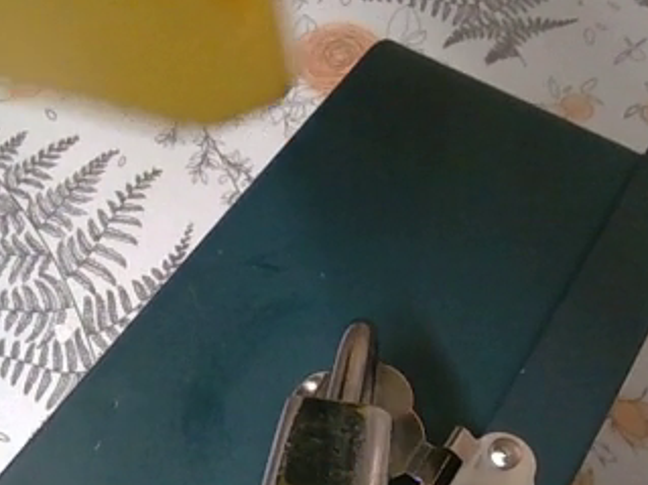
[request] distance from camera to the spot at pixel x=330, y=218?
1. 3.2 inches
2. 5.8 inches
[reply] 2
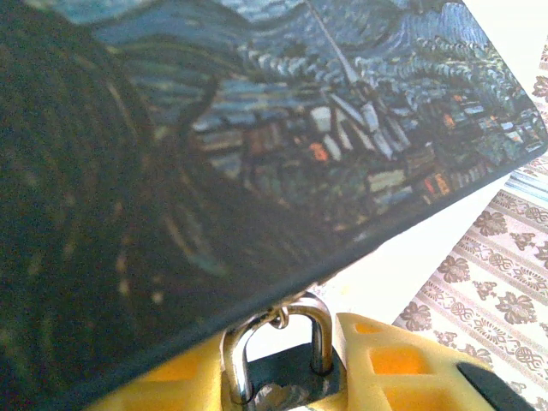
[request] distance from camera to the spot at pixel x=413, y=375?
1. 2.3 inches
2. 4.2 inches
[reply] 1
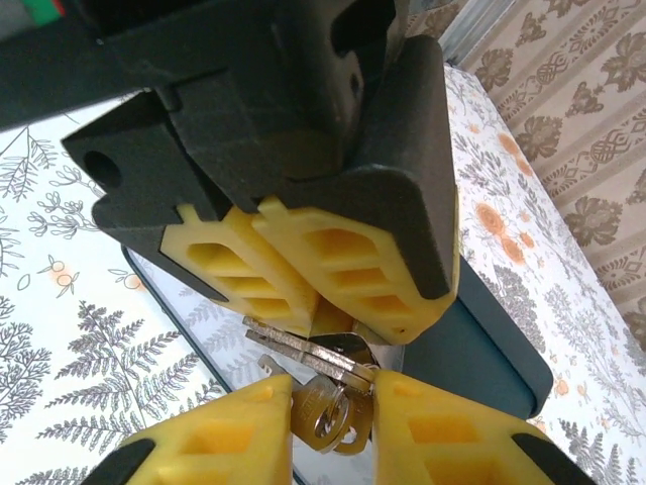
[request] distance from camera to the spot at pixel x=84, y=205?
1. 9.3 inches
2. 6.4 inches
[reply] 1
